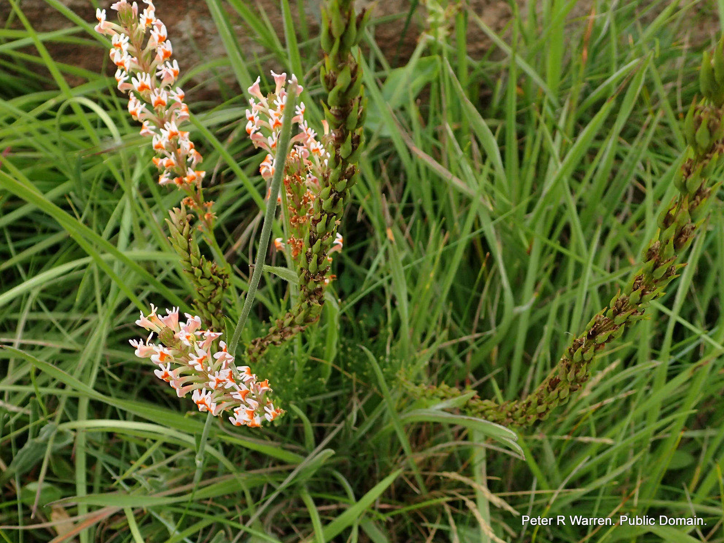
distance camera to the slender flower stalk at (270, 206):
248 mm
